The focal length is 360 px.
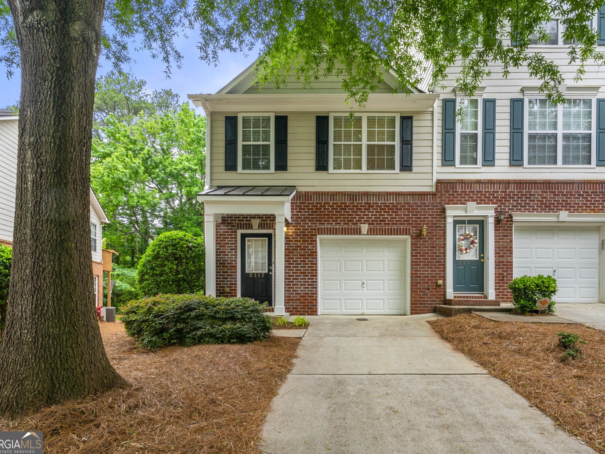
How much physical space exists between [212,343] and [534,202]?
26.8ft

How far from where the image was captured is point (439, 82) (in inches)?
353

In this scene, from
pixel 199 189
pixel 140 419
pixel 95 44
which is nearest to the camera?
pixel 140 419

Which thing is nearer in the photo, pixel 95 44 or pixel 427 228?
pixel 95 44

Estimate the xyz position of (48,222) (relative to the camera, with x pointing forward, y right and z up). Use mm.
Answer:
(3067, -2127, 40)

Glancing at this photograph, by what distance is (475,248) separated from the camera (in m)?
8.83

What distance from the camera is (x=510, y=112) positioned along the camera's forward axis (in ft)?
28.6

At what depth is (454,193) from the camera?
348 inches

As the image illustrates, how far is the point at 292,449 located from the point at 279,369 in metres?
1.77

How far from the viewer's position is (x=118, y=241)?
22.0 m

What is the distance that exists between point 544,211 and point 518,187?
2.81 feet

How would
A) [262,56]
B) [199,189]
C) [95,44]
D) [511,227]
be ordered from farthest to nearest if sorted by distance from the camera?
[199,189], [511,227], [262,56], [95,44]

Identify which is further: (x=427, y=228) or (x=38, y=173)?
(x=427, y=228)

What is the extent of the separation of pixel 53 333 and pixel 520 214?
371 inches

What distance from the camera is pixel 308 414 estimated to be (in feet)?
10.7

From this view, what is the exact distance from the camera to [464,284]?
8.80 meters

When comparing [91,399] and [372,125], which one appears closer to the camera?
[91,399]

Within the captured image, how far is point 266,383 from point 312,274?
508 cm

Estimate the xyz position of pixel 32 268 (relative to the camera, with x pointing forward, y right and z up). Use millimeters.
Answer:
(3054, -2250, -345)

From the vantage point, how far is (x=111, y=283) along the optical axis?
20.3 m

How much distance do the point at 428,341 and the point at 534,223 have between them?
16.1ft

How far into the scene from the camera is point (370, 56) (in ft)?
19.2

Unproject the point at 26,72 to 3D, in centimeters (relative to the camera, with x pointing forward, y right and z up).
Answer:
(314, -235, 132)
